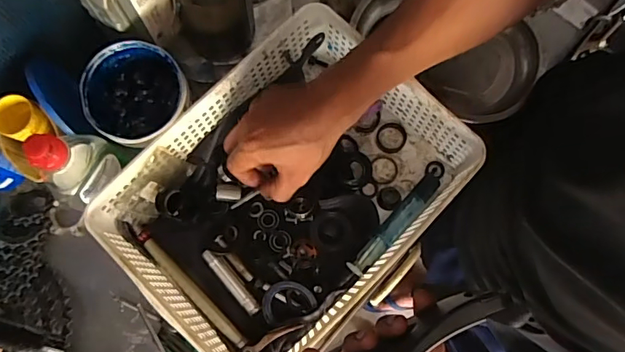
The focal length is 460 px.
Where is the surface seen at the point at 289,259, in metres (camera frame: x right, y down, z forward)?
(-0.025, 0.092, 0.493)

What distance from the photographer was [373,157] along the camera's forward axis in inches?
20.96

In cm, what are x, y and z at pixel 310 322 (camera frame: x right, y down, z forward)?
(-0.3, 15.0, 45.5)

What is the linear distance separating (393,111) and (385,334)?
0.29m

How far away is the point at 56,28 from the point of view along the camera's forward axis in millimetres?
503

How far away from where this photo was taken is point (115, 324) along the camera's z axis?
1.628ft

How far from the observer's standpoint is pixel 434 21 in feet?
1.32

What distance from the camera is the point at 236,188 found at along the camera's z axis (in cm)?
50.6

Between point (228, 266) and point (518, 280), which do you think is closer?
point (518, 280)

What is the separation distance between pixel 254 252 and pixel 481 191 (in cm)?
24.1

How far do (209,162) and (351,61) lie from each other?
19.2 cm

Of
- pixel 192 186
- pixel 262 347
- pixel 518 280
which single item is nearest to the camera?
pixel 518 280

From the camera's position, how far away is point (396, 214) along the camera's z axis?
49.2 centimetres

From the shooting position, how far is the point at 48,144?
15.35 inches

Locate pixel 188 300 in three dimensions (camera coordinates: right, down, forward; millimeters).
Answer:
(-131, 133, 480)

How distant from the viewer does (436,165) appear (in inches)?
20.48

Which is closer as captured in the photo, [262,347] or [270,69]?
[262,347]

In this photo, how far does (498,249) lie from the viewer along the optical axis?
1.425 ft

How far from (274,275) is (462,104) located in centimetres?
29.6

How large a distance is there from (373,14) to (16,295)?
0.51 meters

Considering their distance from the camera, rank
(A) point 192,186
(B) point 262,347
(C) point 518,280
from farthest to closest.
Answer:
(A) point 192,186, (B) point 262,347, (C) point 518,280

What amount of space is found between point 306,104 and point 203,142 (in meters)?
0.14
